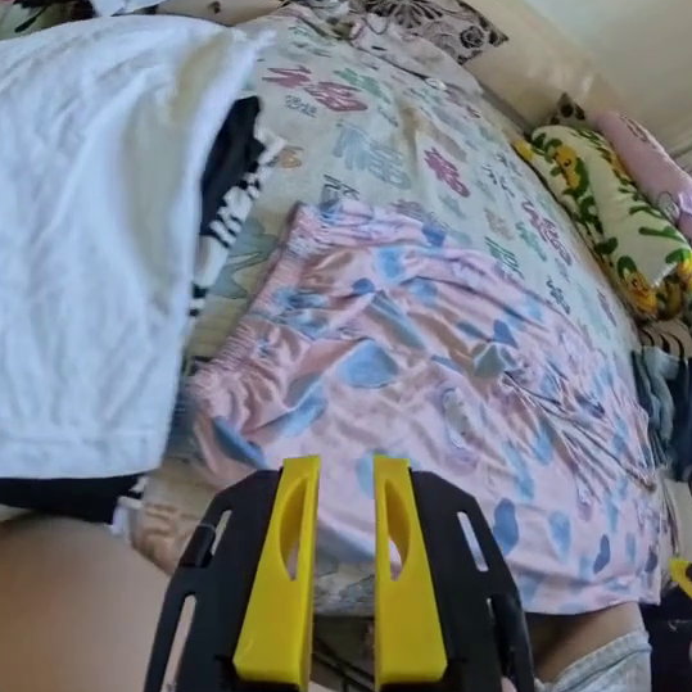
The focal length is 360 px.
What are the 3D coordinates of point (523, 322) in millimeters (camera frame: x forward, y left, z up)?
(540, -277, 48)

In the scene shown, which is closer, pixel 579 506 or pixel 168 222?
pixel 168 222

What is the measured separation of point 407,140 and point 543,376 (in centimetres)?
51.1

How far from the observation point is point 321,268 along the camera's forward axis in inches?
13.81

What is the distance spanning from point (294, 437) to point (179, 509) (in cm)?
9.4

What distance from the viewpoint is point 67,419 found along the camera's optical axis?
4.46 inches

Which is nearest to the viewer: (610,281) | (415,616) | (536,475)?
(415,616)

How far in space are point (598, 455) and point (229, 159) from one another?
64.5 cm

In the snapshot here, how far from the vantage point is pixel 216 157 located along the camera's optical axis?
0.825 ft

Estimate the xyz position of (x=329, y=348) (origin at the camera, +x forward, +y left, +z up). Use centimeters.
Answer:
(30.2, 1.4, -0.2)

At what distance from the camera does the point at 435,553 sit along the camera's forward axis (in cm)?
7.4

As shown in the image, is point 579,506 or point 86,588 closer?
point 86,588

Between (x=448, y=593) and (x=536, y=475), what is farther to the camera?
(x=536, y=475)

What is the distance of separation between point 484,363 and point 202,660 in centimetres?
41.3

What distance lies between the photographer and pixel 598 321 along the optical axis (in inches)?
31.84

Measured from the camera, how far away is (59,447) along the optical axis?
109mm

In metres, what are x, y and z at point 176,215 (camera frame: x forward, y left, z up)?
(0.149, 0.073, 0.061)

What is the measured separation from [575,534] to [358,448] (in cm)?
36.9

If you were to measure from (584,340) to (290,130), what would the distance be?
663 mm

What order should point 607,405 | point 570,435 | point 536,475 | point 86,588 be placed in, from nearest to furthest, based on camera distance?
point 86,588 → point 536,475 → point 570,435 → point 607,405

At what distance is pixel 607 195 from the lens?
1.110m

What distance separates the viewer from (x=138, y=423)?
138mm

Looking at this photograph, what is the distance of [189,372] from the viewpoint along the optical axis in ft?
0.824
